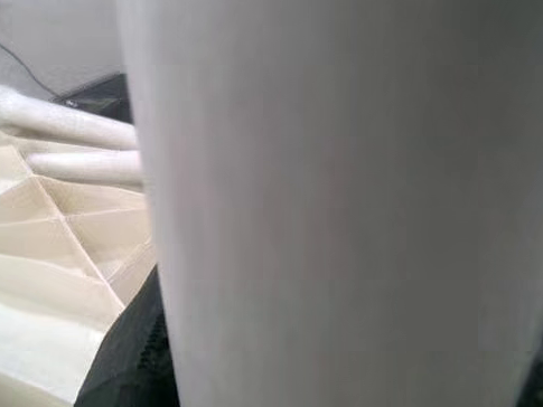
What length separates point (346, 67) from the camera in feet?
0.128

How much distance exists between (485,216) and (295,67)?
25mm

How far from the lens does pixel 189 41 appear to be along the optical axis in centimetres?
4.3

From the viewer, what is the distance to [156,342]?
6.3cm

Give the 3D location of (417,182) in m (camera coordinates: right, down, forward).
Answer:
(0.014, -0.002, 0.043)

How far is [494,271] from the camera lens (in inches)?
1.99

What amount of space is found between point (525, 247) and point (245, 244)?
0.103 ft

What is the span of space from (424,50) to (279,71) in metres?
0.013

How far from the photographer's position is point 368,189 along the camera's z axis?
0.143ft

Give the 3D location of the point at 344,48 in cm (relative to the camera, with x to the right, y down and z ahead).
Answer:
(0.6, -1.3, 3.8)

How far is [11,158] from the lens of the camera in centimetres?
35.4

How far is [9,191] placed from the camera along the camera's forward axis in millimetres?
321

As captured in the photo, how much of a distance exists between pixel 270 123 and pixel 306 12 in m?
0.010

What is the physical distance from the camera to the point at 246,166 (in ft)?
0.149

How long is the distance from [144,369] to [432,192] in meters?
0.043

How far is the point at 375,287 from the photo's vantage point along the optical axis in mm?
48

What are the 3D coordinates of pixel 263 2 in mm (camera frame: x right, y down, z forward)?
(-1, -17, 38)
